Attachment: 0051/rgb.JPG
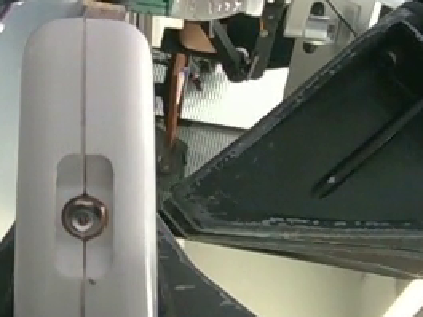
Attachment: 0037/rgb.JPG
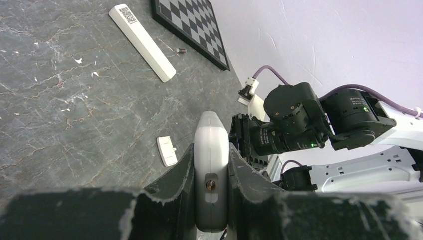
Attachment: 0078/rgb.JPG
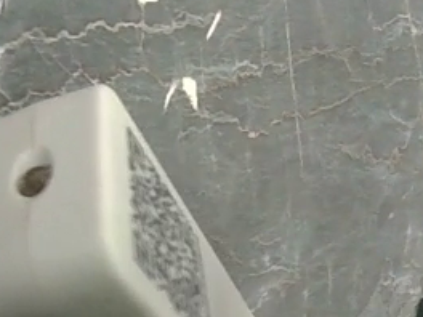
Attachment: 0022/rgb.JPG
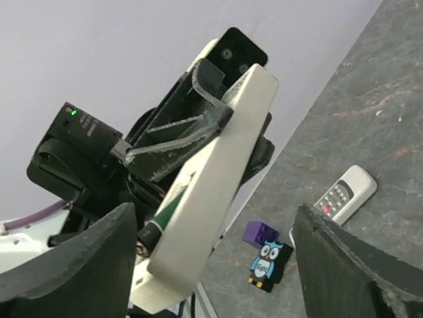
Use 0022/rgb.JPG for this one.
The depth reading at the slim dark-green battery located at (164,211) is 17 cm.
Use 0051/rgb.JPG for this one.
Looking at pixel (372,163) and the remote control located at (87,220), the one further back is pixel (372,163).
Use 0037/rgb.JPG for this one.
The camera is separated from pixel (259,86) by 83 cm.
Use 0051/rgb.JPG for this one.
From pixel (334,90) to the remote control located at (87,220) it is 12 cm.
